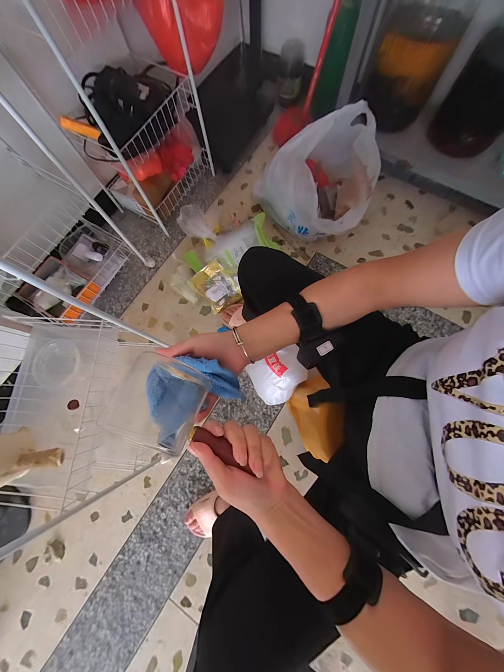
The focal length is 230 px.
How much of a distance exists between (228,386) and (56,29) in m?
0.738

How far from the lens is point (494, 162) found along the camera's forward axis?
0.900 meters

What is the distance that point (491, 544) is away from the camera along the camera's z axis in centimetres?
17.1

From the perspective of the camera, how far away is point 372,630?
0.220 metres

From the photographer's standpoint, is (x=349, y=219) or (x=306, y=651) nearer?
(x=306, y=651)

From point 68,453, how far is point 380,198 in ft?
4.822

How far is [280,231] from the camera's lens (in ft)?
3.336

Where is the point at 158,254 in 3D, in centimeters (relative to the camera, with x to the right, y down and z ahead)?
(-39.9, -34.8, 99.5)

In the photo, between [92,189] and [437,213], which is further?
[437,213]

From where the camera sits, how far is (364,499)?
0.334 meters

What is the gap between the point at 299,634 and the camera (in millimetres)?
339

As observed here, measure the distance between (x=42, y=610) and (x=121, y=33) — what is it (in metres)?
1.767

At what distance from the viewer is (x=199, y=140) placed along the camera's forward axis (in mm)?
945

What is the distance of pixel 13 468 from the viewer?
1.466ft

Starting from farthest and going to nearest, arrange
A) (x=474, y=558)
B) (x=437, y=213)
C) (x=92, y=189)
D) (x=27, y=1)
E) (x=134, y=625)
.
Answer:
(x=437, y=213)
(x=92, y=189)
(x=134, y=625)
(x=27, y=1)
(x=474, y=558)

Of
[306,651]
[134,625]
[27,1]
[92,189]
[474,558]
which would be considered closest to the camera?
[474,558]

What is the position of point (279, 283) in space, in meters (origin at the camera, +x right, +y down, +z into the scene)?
(0.050, -0.097, 0.432)

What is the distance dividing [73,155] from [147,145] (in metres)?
0.263

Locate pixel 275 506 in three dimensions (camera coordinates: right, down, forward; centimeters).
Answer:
(2.7, 19.3, 26.5)

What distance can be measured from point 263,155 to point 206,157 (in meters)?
0.330

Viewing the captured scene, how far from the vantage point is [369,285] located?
31.4cm

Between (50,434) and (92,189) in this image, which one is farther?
(92,189)

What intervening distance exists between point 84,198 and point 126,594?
3.741 feet
